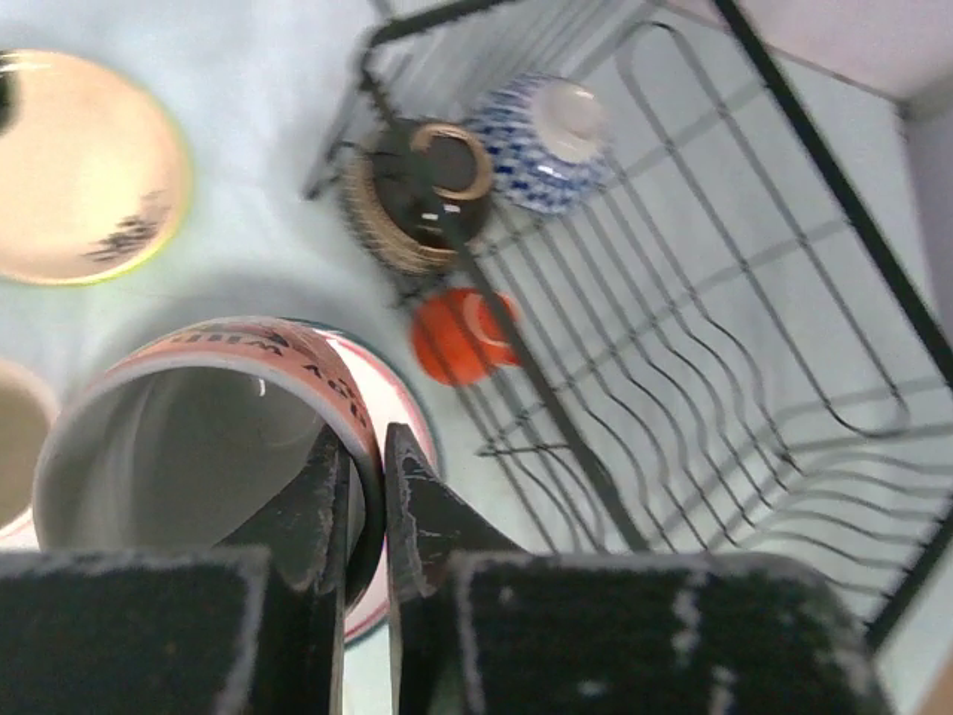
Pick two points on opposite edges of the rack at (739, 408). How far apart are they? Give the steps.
True span ≈ 31.3 cm
Edge pixels: (475, 424), (846, 178)
Apparent span = √((846 - 475)² + (424 - 178)²) = 445 px
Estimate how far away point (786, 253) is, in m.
0.641
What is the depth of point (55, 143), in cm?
39.3
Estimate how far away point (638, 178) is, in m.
0.582
